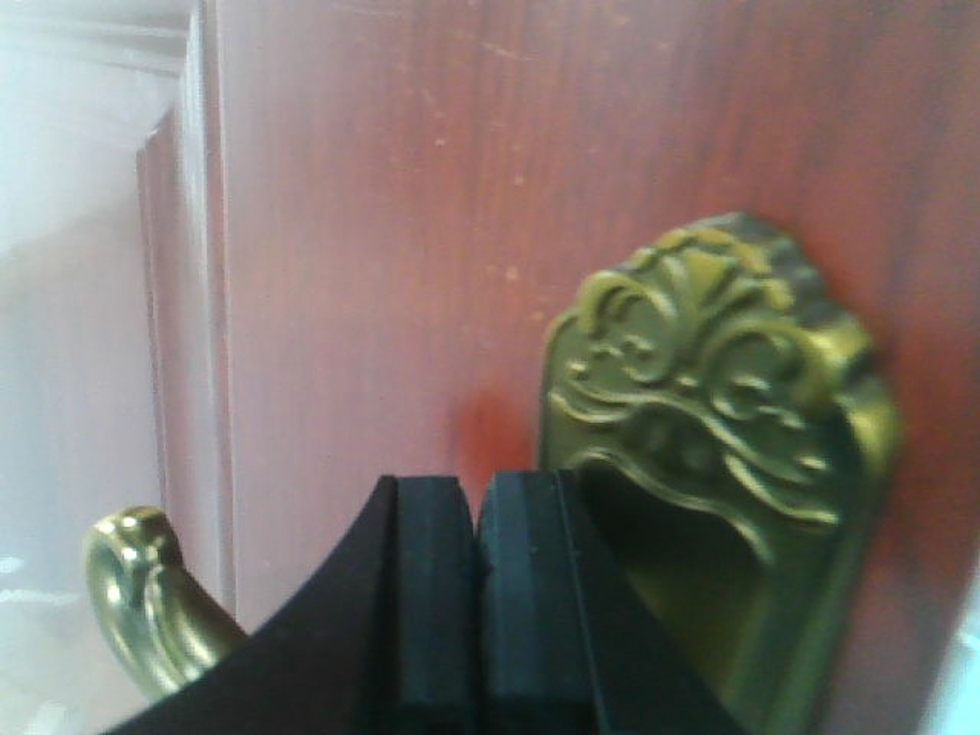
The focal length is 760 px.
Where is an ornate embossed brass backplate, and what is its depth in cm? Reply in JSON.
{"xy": [715, 406], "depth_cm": 10.8}
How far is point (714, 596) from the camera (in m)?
0.11
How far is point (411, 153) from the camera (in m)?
0.16
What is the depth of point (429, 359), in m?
0.16
